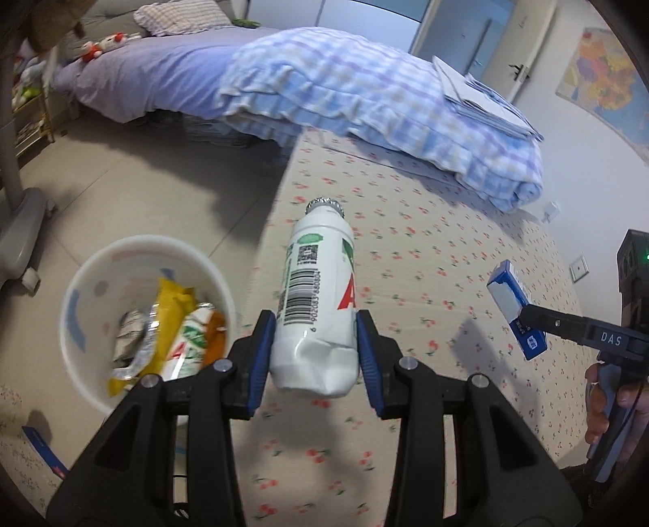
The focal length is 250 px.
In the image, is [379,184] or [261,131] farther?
[261,131]

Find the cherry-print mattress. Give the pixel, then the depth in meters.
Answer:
(446, 284), 0.279 meters

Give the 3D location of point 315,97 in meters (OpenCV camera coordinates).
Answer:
(0.002, -0.283, 0.384)

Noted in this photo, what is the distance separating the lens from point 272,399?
0.536 ft

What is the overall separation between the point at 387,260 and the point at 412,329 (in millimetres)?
83

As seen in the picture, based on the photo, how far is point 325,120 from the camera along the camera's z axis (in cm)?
40.4

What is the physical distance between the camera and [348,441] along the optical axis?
15.5 centimetres

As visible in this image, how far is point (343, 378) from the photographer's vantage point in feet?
0.294

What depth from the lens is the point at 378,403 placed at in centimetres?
6.6

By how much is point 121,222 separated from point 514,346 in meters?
0.909

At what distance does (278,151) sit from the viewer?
896 mm

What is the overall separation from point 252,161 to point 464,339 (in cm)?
82.2

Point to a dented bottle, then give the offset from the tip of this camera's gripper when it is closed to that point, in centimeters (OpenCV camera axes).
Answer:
(319,296), offset (0.2, -1.6, -2.0)

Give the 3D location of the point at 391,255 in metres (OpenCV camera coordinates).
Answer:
(0.089, 0.000, 0.281)

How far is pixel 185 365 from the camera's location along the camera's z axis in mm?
190

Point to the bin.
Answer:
(81,284)

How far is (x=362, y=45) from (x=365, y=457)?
0.646 m

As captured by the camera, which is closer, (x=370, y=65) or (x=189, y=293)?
(x=189, y=293)

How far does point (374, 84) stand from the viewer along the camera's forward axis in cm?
36.0

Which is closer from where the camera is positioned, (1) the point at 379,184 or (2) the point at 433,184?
(1) the point at 379,184
